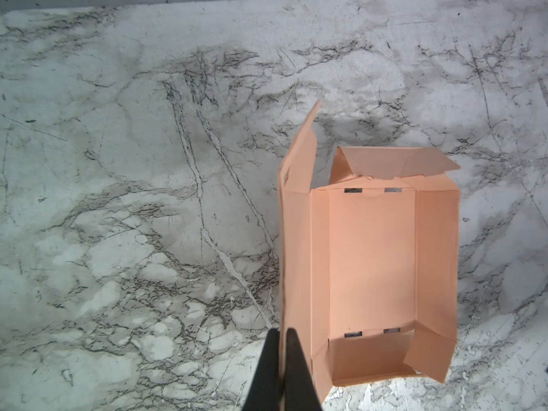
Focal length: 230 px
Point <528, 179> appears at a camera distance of 28.5 cm.
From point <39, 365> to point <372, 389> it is 32.3 cm.
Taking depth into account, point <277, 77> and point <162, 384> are 31.7 cm apart.
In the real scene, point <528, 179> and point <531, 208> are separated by 3.4 cm, point to point.
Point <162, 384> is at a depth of 21.8 cm.
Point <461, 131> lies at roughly 27.9 cm from the camera.
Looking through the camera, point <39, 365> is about 20.8 cm away.
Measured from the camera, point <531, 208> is 28.2 cm away.
